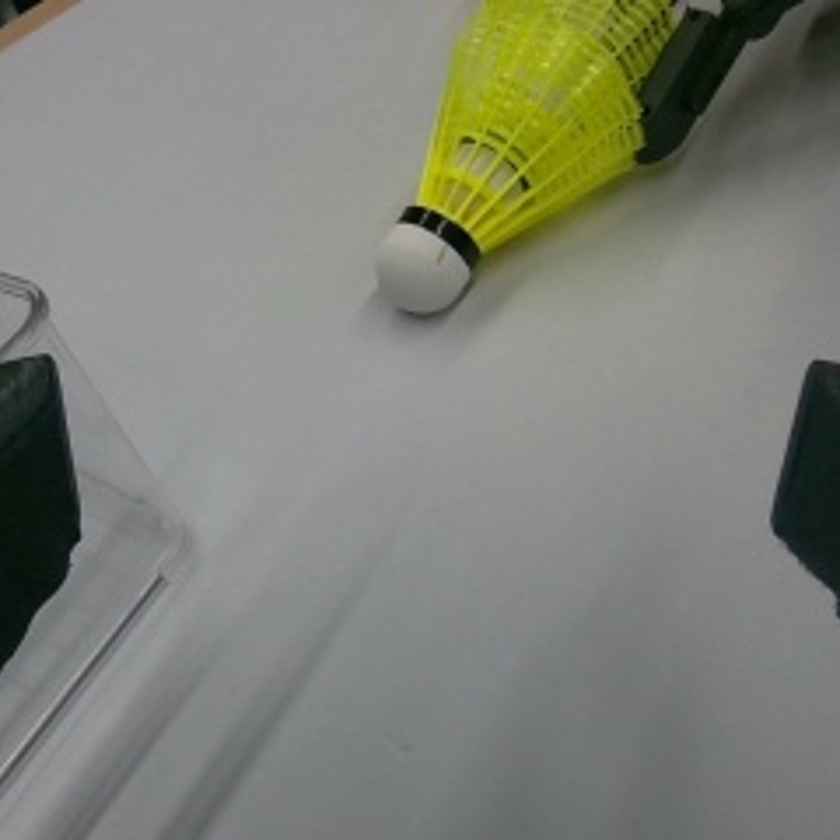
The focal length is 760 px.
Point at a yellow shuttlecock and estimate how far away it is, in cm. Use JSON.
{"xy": [537, 134], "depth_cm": 21.3}
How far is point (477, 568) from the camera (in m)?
0.17
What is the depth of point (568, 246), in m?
0.23
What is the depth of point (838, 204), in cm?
22.1
